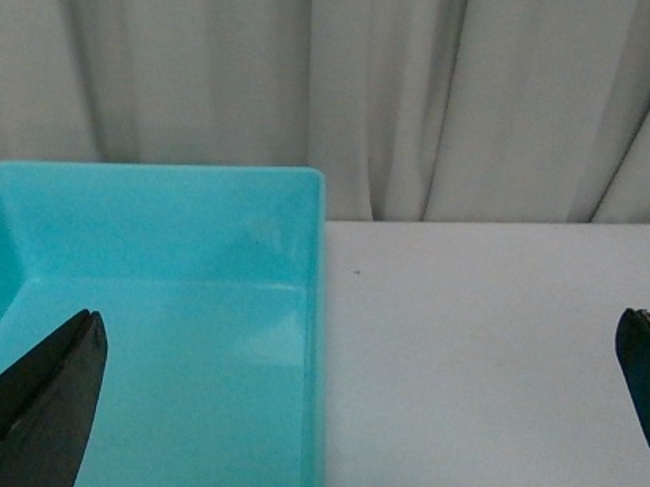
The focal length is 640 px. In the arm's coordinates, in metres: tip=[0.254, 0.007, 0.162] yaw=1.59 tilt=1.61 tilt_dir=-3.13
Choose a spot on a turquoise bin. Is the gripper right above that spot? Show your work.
Turquoise bin: pixel (196, 260)
Spot straight below the gripper: below the image
Gap right in the image: about -0.076 m
Gap up in the image: about 0.320 m
Image right, in the arm's axes = (cos(yaw), sin(yaw)) = (cos(1.59), sin(1.59)) = (-0.019, 1.000)
Image up, in the arm's axes = (-sin(yaw), cos(yaw)) = (-1.000, -0.019)
Move = gap right * image right + gap up * image up = -0.076 * (-0.019, 1.000) + 0.320 * (-1.000, -0.019) = (-0.319, -0.082) m
New position = tip + move = (0.254, 0.007) + (-0.319, -0.082) = (-0.065, -0.075) m
Length of the move = sqrt((-0.319)^2 + (-0.082)^2) = 0.329 m
Lined up (within 0.02 m)? 0.329 >= 0.02, so no
